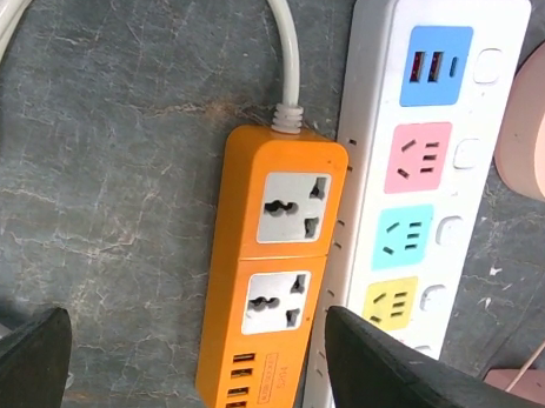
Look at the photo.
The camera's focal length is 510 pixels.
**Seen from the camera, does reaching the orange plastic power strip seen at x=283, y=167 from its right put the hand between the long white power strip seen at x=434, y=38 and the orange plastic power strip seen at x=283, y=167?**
Yes

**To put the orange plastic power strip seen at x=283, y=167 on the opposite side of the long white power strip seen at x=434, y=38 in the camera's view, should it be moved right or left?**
Right

